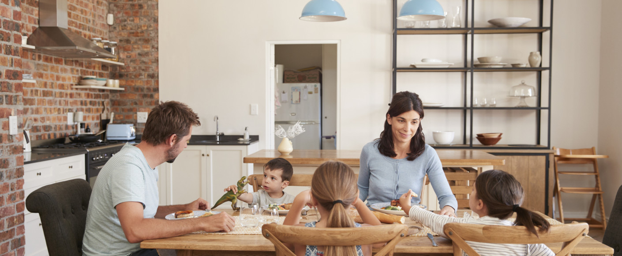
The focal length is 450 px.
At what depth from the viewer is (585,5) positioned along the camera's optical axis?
461cm

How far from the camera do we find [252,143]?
15.5 feet

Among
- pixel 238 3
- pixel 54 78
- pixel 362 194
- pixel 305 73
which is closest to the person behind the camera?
pixel 362 194

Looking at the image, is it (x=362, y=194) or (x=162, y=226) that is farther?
(x=362, y=194)

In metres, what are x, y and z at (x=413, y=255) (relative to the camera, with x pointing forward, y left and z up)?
(1.63, -0.37, -0.47)

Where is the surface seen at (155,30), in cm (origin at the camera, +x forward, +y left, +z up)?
(507, 176, 110)

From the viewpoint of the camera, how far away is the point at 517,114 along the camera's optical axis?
4773 mm

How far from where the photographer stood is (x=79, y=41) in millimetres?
3904

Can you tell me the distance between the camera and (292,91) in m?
6.79

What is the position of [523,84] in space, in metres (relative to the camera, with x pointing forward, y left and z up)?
(4.59, -2.19, 0.45)

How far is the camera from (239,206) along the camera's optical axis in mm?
2480

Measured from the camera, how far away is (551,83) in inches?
183

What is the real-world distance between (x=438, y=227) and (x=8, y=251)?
2.60m

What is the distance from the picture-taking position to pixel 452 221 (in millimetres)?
1567

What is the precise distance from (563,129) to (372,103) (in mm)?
2017

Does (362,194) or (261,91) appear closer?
(362,194)

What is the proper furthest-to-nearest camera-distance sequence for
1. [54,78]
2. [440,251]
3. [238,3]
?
[238,3], [54,78], [440,251]

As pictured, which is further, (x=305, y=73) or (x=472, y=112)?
(x=305, y=73)

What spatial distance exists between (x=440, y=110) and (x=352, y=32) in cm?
128

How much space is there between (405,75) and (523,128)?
1380 millimetres

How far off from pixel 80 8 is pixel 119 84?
37.2 inches

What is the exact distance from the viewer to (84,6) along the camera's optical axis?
15.2ft

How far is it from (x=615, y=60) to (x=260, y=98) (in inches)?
141
